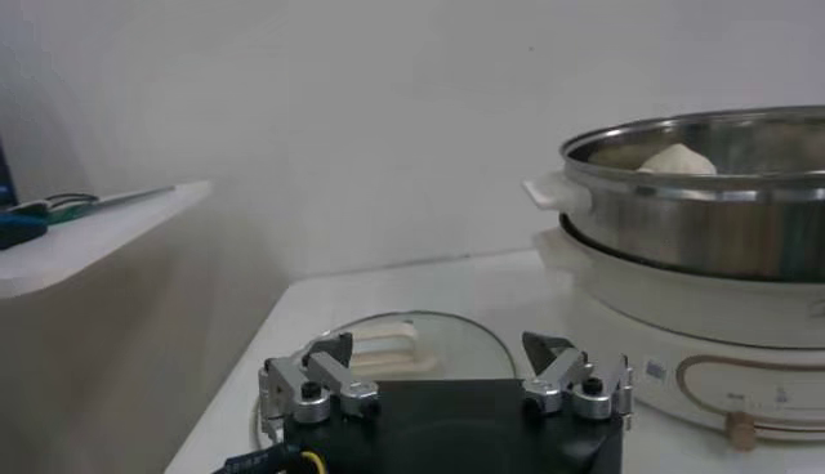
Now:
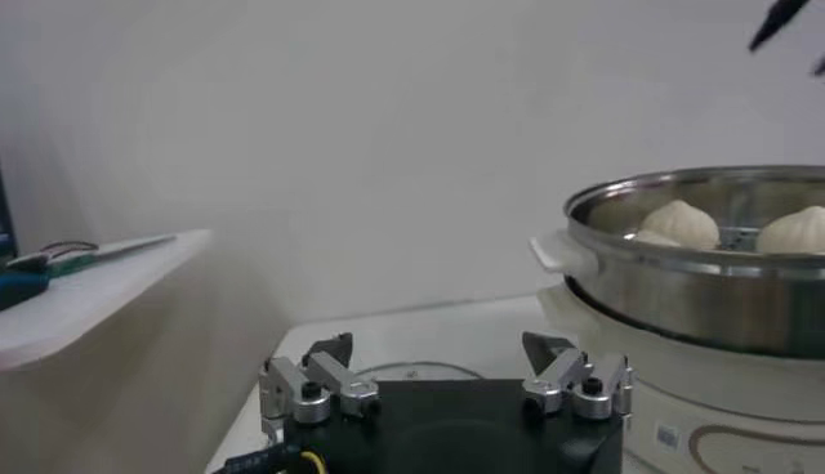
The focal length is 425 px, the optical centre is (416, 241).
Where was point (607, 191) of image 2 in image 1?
[605, 137]
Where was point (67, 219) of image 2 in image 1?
[65, 173]
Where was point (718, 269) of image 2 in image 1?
[713, 195]
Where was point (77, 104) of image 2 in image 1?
[69, 53]
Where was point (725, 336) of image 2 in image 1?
[716, 264]
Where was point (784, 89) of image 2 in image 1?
[796, 35]
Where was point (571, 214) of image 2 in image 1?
[568, 155]
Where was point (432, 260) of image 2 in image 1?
[430, 215]
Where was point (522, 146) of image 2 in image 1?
[522, 96]
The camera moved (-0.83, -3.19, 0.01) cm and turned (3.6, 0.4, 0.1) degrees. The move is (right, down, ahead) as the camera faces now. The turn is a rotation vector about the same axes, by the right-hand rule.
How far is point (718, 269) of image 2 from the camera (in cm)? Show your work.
In image 1: (713, 195)
Lens distortion: small
Corrected for the turn = (713, 195) rotated by (-3.6, -0.4, -0.1) degrees = (707, 222)
Parallax in y = 222 − 269 = -47 px
Pixels from centre = 222 − 241 = -19 px
Depth = (focal length × move down − pixels from centre × move ahead) / parallax = (425 × (-3.19) − (-19) × 0.01) / (-47) = (-1355.75 − (-0.19)) / (-47) = -1355.56 / (-47) = 28.8 cm
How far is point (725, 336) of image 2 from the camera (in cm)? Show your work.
In image 1: (716, 264)
Lens distortion: small
Corrected for the turn = (716, 264) rotated by (-3.6, -0.4, -0.1) degrees = (713, 290)
Parallax in y = 290 − 336 = -46 px
Pixels from centre = 290 − 241 = 49 px
Depth = (focal length × move down − pixels from centre × move ahead) / parallax = (425 × (-3.19) − 49 × 0.01) / (-46) = (-1355.75 − 0.49) / (-46) = -1356.24 / (-46) = 29.5 cm
